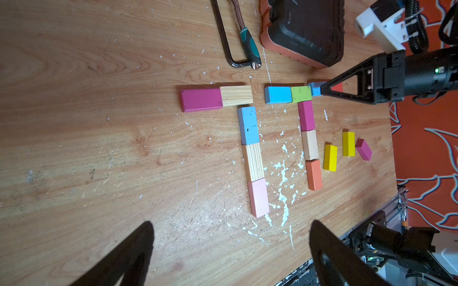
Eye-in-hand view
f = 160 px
What is the current distance between the fingertips and the blue block at (247, 112)? Give it in centimeters.
20.2
How far sideways must you move the gripper to be aligned with the yellow block at (330, 166)? Give it in centimeters. Use signs: + is right.
23.4
Is the magenta block at (198, 99) on the gripper's right or left side?
left
Report the magenta block at (198, 99)'s offset above or below the gripper's aim line in the gripper's own frame. Give it in centimeters. Use signs: + is up.
3.0
How far must the end effector move forward until its tips are level with the magenta block at (198, 99)? Give it in centimeters.
17.0
What is the distance between the camera and the yellow block at (330, 166)? Give it in centimeters.
38.0
